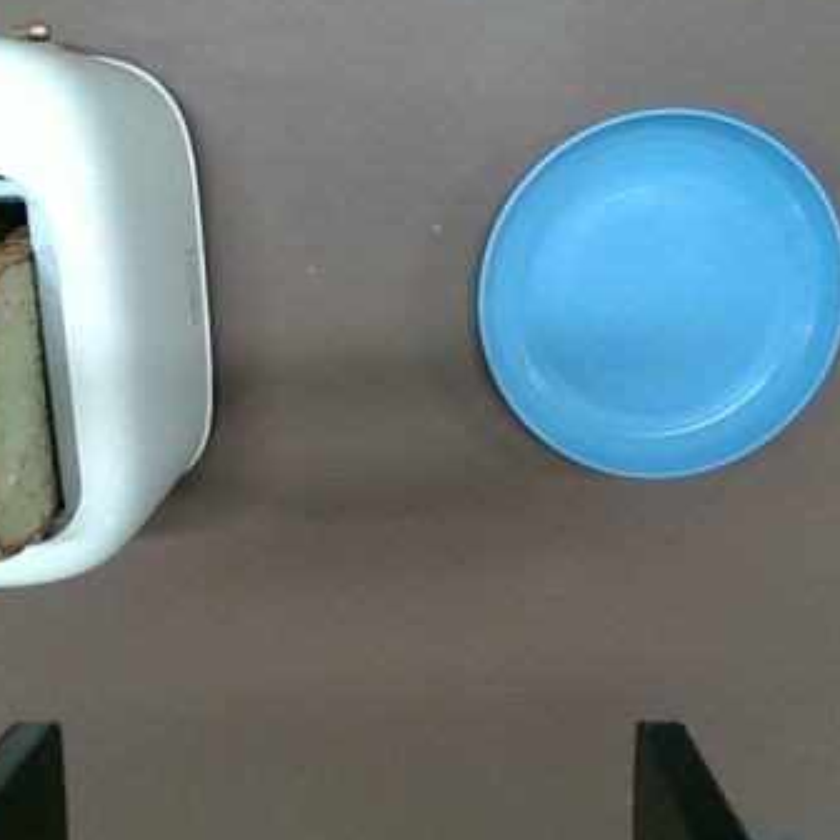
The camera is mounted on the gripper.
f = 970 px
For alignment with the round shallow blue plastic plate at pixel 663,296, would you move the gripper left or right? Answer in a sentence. With respect to the fingers, the round shallow blue plastic plate at pixel 663,296 is located on the right.
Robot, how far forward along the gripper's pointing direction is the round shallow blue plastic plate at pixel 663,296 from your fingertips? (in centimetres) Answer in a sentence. The axial distance from the jaws to the round shallow blue plastic plate at pixel 663,296 is 37.6 centimetres.
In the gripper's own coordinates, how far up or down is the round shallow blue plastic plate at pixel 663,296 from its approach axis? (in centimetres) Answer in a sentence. The gripper's vertical error to the round shallow blue plastic plate at pixel 663,296, expressed in its own frame, is 7.3 centimetres up.
